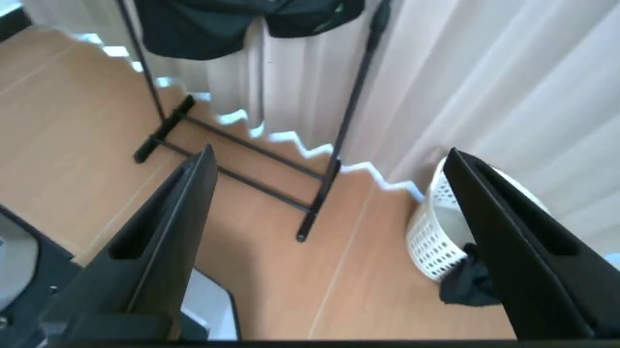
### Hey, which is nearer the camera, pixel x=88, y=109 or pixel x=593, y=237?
pixel x=593, y=237

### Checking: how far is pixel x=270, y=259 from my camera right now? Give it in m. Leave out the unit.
1.168

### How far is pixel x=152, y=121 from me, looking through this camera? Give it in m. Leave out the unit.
1.419

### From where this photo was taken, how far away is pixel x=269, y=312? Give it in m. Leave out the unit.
1.074

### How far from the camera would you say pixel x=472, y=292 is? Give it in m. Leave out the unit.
0.919

